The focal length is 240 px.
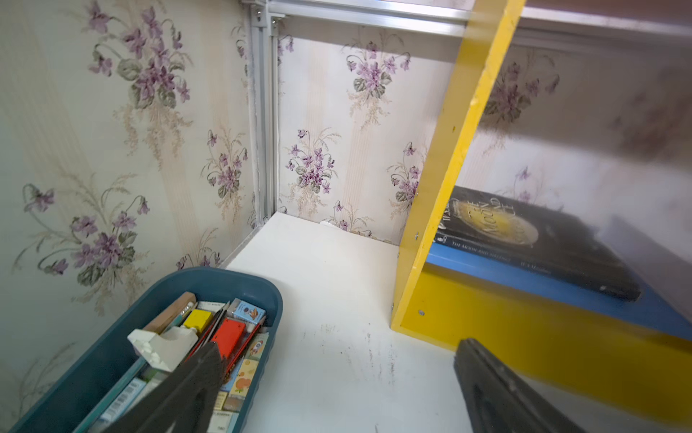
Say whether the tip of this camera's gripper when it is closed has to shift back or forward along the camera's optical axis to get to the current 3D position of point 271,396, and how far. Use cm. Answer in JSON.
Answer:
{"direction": "forward", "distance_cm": 18.5}

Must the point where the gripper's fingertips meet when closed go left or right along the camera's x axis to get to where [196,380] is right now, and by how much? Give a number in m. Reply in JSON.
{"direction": "left", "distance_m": 0.047}

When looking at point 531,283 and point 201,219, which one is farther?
point 201,219

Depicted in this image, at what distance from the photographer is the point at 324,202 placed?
582mm

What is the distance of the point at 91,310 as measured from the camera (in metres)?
0.29

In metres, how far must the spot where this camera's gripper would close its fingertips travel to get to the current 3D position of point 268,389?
0.25

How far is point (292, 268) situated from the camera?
44.5 centimetres

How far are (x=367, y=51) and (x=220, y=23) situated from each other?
23.7 centimetres

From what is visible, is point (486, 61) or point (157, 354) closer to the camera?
point (486, 61)

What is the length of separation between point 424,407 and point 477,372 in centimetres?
27.1

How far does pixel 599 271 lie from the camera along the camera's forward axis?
26.9 cm

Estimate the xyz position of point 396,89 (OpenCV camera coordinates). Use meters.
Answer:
(0.102, -0.214, 0.446)

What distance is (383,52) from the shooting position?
425 mm

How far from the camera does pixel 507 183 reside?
0.47 m

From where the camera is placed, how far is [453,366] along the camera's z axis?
0.33 metres

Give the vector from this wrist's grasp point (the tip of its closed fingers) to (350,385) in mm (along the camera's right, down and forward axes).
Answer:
(10, 148, 203)

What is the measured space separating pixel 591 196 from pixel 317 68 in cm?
55.1

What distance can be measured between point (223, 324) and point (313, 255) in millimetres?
205

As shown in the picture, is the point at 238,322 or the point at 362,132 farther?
the point at 362,132

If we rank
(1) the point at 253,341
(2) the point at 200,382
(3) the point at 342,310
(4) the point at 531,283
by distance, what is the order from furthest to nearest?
(3) the point at 342,310
(1) the point at 253,341
(4) the point at 531,283
(2) the point at 200,382

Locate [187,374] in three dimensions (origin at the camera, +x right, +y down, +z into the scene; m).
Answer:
(-0.048, 0.047, 0.075)

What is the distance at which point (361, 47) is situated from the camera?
0.43m

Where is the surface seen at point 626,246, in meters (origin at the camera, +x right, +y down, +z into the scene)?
(0.392, 0.042, 0.333)

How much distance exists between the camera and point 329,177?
1.817ft

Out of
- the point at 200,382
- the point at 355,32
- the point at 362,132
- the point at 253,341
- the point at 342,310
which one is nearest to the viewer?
the point at 200,382

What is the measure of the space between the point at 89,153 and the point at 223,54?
0.24m

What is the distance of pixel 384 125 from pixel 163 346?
459 millimetres
